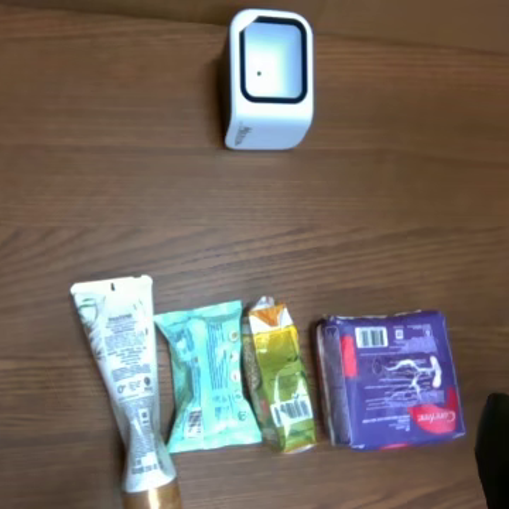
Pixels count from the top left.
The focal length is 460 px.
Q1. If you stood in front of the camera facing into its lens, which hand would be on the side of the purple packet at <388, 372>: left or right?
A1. Left

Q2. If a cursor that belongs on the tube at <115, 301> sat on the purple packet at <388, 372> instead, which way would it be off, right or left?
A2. Right

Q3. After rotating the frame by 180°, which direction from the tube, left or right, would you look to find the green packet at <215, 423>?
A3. Left

